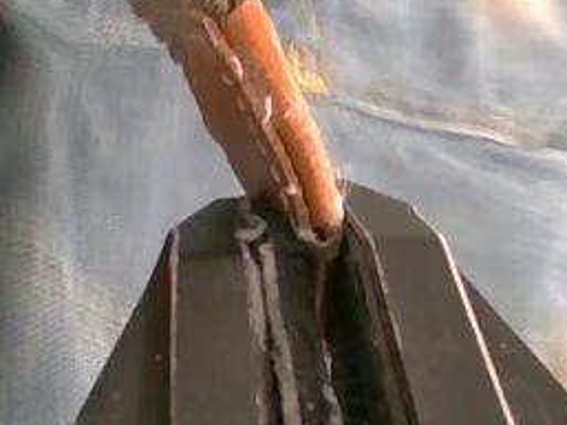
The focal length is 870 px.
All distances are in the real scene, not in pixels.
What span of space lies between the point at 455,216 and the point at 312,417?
0.684 ft

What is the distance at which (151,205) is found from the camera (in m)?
0.177

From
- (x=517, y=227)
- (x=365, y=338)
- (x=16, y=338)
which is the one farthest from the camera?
(x=517, y=227)

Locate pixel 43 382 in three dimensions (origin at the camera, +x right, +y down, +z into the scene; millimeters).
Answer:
(-40, 28, 141)

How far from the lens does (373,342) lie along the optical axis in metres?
0.068

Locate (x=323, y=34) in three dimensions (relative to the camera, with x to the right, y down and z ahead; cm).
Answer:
(1.1, -5.3, 25.5)

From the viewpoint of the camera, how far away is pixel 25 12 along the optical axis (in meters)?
0.168

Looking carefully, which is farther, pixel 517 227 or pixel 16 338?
pixel 517 227

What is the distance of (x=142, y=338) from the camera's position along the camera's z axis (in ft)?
0.219

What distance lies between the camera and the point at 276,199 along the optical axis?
0.261ft

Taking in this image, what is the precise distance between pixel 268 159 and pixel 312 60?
171 mm

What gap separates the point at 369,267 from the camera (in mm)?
73

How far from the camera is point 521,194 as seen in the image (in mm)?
303

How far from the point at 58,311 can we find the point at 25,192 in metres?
0.023

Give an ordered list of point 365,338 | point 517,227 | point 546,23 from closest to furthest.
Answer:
point 365,338
point 517,227
point 546,23

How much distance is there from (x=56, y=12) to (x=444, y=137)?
0.483 feet

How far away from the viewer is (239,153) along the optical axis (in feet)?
0.266

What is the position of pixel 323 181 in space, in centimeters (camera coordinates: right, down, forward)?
(0.3, -0.3, 7.9)

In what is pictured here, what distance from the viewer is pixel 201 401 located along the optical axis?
0.062 metres

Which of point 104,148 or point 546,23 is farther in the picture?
point 546,23

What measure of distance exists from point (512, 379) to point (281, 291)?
20 mm

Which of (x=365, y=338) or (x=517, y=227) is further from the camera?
(x=517, y=227)

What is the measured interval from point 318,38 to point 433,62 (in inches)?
2.38
